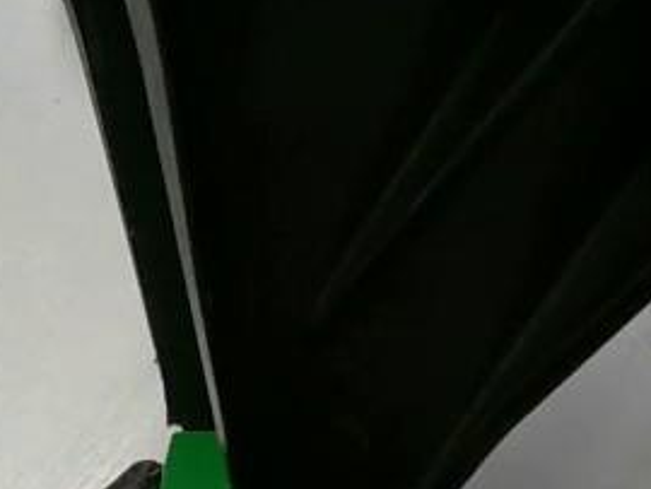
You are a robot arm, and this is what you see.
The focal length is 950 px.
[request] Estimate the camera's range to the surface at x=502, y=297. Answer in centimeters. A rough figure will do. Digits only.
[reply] 10
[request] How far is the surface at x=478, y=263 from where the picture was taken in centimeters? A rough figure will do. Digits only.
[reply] 9
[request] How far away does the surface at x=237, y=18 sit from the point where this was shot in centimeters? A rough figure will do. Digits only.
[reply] 8
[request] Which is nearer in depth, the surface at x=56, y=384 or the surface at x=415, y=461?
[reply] surface at x=415, y=461
